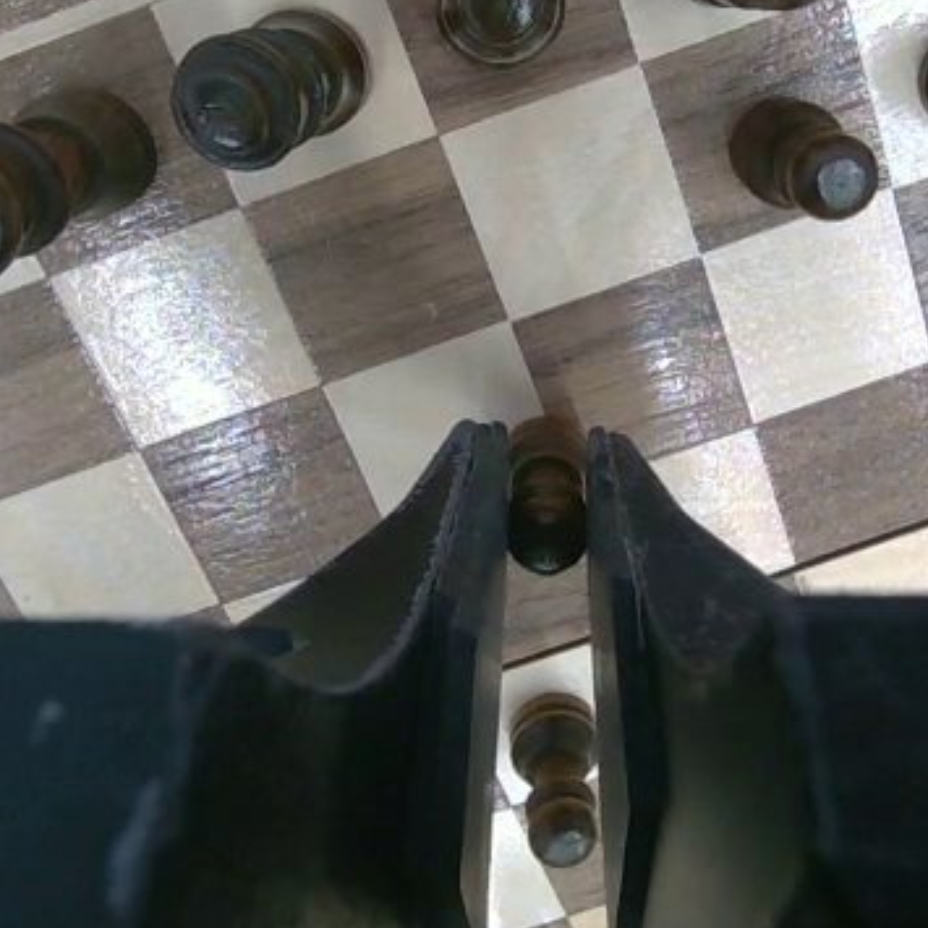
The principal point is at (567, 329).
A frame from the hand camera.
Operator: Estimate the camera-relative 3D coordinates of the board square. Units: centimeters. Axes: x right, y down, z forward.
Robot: (0.8, 0.3, 15.9)
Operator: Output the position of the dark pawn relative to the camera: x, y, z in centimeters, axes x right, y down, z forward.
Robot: (-0.3, 2.3, 13.6)
